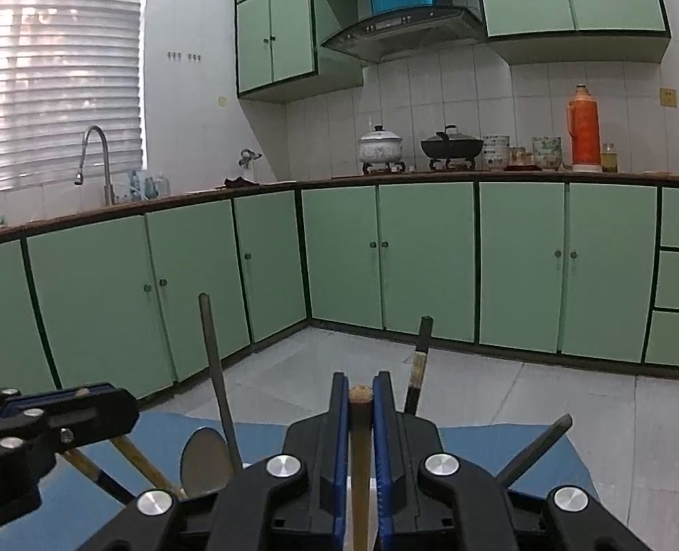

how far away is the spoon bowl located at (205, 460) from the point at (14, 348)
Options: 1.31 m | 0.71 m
1.31 m
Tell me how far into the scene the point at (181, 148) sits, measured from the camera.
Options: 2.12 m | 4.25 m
2.12 m
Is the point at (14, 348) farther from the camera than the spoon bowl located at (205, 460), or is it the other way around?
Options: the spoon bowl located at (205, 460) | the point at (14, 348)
the point at (14, 348)
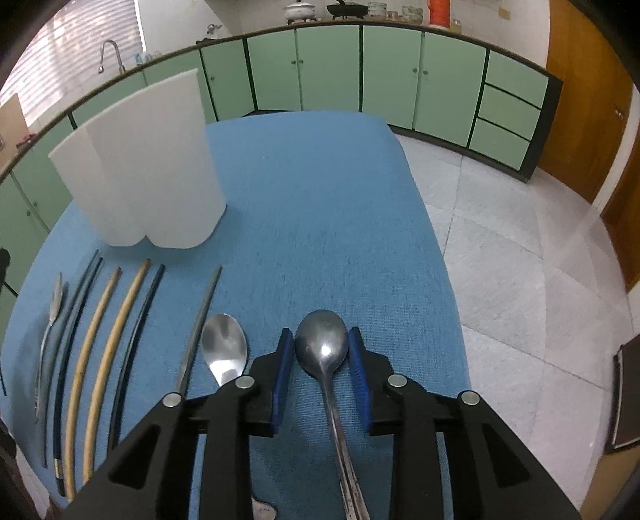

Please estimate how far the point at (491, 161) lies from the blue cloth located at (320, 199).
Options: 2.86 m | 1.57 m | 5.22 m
1.57 m
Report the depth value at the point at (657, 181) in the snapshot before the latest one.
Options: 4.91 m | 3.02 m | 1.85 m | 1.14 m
1.14 m
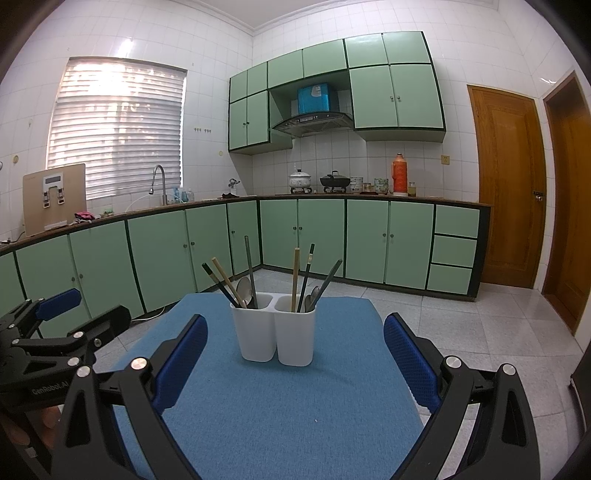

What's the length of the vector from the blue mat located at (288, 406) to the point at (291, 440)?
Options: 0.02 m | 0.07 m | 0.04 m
0.07 m
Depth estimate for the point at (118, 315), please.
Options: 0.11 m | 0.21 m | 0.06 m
0.11 m
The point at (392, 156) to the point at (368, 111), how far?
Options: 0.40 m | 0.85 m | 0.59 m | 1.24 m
0.59 m
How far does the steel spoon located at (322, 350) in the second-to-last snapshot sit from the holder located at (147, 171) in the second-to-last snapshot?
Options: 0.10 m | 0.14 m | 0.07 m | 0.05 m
0.14 m
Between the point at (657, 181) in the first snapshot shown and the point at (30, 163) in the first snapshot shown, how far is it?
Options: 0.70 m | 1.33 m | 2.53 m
2.53 m
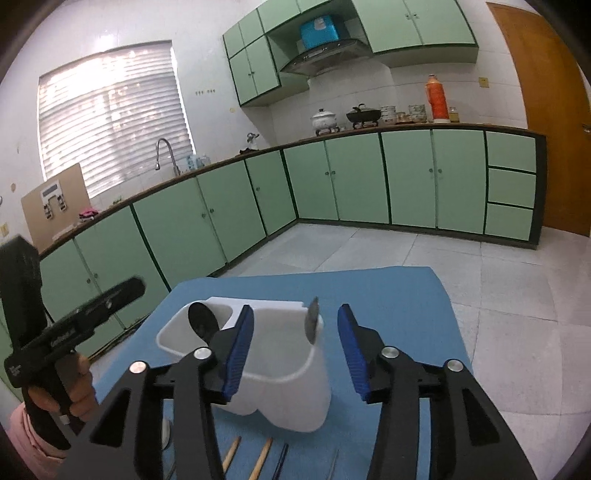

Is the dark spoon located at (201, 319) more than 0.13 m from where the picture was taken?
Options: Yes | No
Yes
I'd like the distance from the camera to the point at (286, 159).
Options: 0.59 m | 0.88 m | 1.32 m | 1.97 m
1.97 m
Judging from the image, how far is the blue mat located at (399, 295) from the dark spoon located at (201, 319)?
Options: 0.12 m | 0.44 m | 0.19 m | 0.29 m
0.29 m
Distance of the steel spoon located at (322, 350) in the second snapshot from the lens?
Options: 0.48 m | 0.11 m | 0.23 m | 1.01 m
0.11 m
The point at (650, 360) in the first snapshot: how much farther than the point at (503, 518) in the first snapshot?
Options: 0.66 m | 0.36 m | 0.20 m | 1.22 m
1.22 m
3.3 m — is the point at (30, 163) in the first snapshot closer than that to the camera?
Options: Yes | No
Yes
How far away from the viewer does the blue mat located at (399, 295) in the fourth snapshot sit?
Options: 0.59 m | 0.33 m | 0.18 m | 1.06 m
0.33 m
